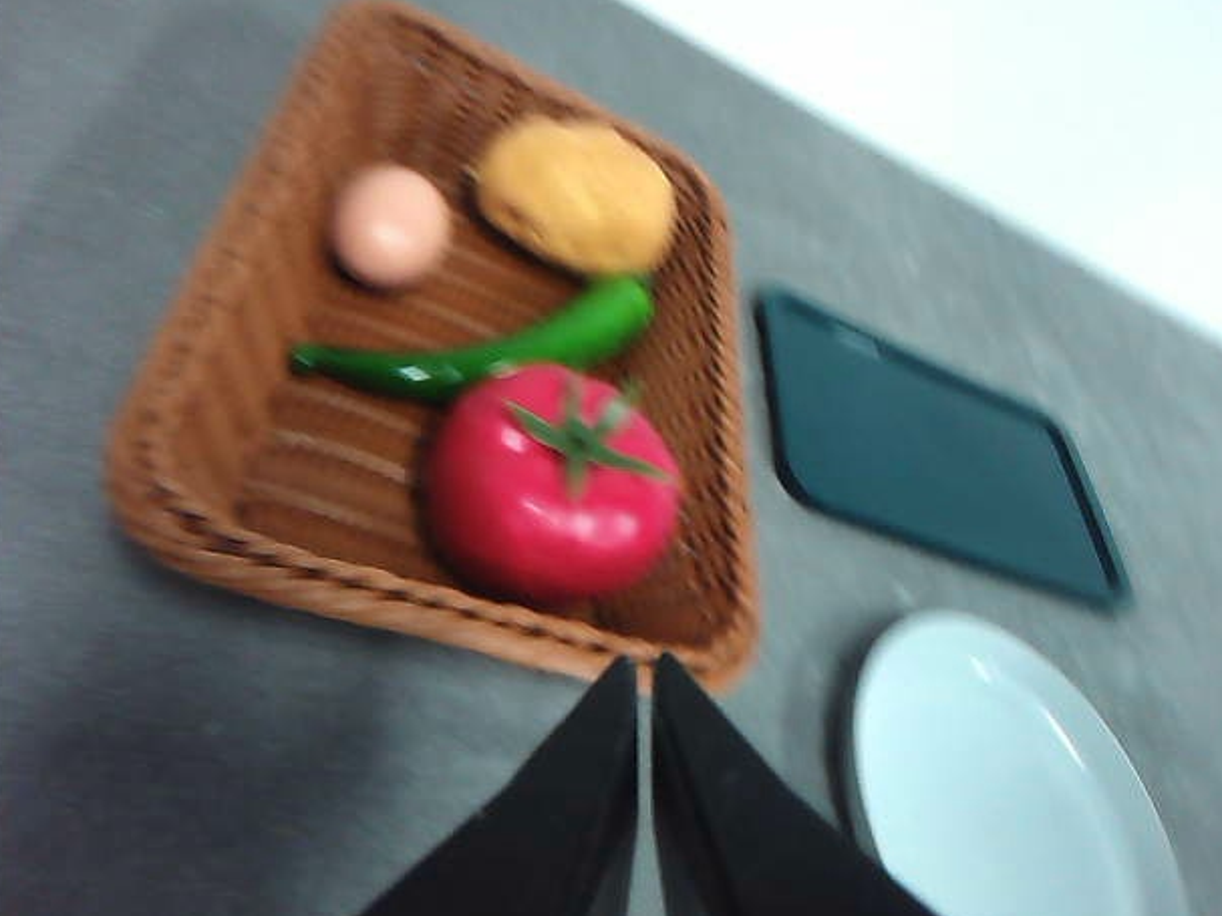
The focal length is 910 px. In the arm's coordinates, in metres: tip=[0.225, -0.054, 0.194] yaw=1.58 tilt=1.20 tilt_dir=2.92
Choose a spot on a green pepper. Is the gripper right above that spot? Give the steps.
Green pepper: at (480, 349)
Where the gripper would land: below the picture
Gap right in the picture ~ -0.002 m
Gap up in the picture ~ 0.209 m
Picture right, in the arm's axes = (cos(yaw), sin(yaw)) = (cos(1.58), sin(1.58)) = (-0.009, 1.000)
Picture up, in the arm's axes = (-sin(yaw), cos(yaw)) = (-1.000, -0.009)
Move = gap right * picture right + gap up * picture up = -0.002 * (-0.009, 1.000) + 0.209 * (-1.000, -0.009) = (-0.209, -0.004) m
New position = tip + move = (0.225, -0.054) + (-0.209, -0.004) = (0.016, -0.058) m
Length of the move = sqrt((-0.209)**2 + (-0.004)**2) = 0.209 m
Lined up (within 0.02 m)? 0.209 >= 0.02, so no
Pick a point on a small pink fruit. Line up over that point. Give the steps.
Small pink fruit: at (391, 224)
Where the gripper would land: below the picture
Gap right in the picture ~ -0.047 m
Gap up in the picture ~ 0.238 m
Picture right, in the arm's axes = (cos(yaw), sin(yaw)) = (cos(1.58), sin(1.58)) = (-0.009, 1.000)
Picture up, in the arm's axes = (-sin(yaw), cos(yaw)) = (-1.000, -0.009)
Move = gap right * picture right + gap up * picture up = -0.047 * (-0.009, 1.000) + 0.238 * (-1.000, -0.009) = (-0.238, -0.049) m
New position = tip + move = (0.225, -0.054) + (-0.238, -0.049) = (-0.013, -0.103) m
Length of the move = sqrt((-0.238)**2 + (-0.049)**2) = 0.243 m
Lined up already (within 0.02 m)? 0.243 >= 0.02, so no
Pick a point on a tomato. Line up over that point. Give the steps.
Tomato: at (554, 484)
Where the gripper would land: below the picture
Gap right in the picture ~ 0.020 m
Gap up in the picture ~ 0.123 m
Picture right, in the arm's axes = (cos(yaw), sin(yaw)) = (cos(1.58), sin(1.58)) = (-0.009, 1.000)
Picture up, in the arm's axes = (-sin(yaw), cos(yaw)) = (-1.000, -0.009)
Move = gap right * picture right + gap up * picture up = 0.020 * (-0.009, 1.000) + 0.123 * (-1.000, -0.009) = (-0.123, 0.019) m
New position = tip + move = (0.225, -0.054) + (-0.123, 0.019) = (0.102, -0.035) m
Length of the move = sqrt((-0.123)**2 + 0.019**2) = 0.124 m
Lined up already (within 0.02 m)? 0.124 >= 0.02, so no
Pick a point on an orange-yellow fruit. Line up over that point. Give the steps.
Orange-yellow fruit: at (574, 192)
Where the gripper would land: below the picture
Gap right in the picture ~ 0.017 m
Gap up in the picture ~ 0.287 m
Picture right, in the arm's axes = (cos(yaw), sin(yaw)) = (cos(1.58), sin(1.58)) = (-0.009, 1.000)
Picture up, in the arm's axes = (-sin(yaw), cos(yaw)) = (-1.000, -0.009)
Move = gap right * picture right + gap up * picture up = 0.017 * (-0.009, 1.000) + 0.287 * (-1.000, -0.009) = (-0.287, 0.014) m
New position = tip + move = (0.225, -0.054) + (-0.287, 0.014) = (-0.062, -0.040) m
Length of the move = sqrt((-0.287)**2 + 0.014**2) = 0.287 m
Lined up already (within 0.02 m)? 0.287 >= 0.02, so no
